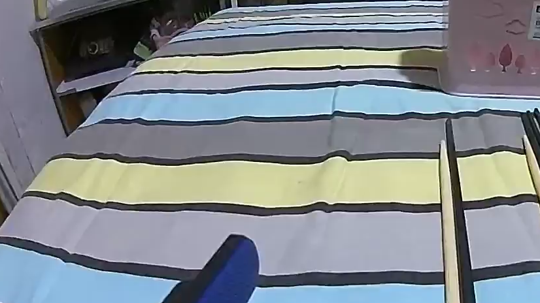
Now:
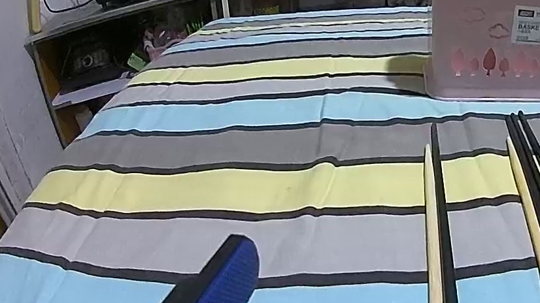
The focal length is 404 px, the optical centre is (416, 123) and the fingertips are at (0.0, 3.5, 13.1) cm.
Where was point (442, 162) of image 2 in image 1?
[457, 159]
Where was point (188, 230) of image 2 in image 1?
[193, 223]
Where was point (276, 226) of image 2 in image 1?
[286, 222]
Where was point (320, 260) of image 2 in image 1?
[332, 258]
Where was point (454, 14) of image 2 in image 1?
[471, 8]
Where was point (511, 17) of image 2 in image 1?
[529, 13]
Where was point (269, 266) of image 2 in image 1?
[278, 264]
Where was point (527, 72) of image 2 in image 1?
out of view
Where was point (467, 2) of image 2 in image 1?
out of view
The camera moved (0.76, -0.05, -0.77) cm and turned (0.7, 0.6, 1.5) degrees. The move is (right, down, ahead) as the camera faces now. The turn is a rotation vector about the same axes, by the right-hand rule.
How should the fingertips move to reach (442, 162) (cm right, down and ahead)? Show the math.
In image 1: (457, 159)
Lens distortion: small
Corrected for the turn = (457, 159) rotated by (-0.7, -0.6, -1.5) degrees = (454, 163)
Shift in x = 454 - 442 = 12 px
Pixels from centre = 454 - 416 = 38 px
Depth = (focal length * move right - pixels from centre * move ahead) / shift = (404 * 0.76 - 38 * (-0.77)) / 12 = (307.04 - (-29.26)) / 12 = 336.3 / 12 = 28.0 cm
Right of the camera = (x - centre x) * depth / focal length = (442 - 416) * 28.0 / 404 = 1.8 cm
Down from the camera = (y - centre y) * depth / focal length = (162 - 123) * 28.0 / 404 = 2.7 cm
From the fingertips = (right, down, depth) - fingertips = (1.8, 2.7, 28.0) - (0.0, 3.5, 13.1) = (1.8, -0.8, 14.9) cm
Between the fingers? no
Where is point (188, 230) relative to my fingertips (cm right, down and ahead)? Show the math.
In image 1: (193, 223)
Lens distortion: too large to triangulate
Estimated depth ~ 20.9 cm
Right of the camera ~ -13.7 cm
Down from the camera ~ 6.4 cm
From the fingertips = (right, down, depth) - fingertips = (-13.7, 6.4, 20.9) - (0.0, 3.5, 13.1) = (-13.7, 2.9, 7.8) cm
Between the fingers? no
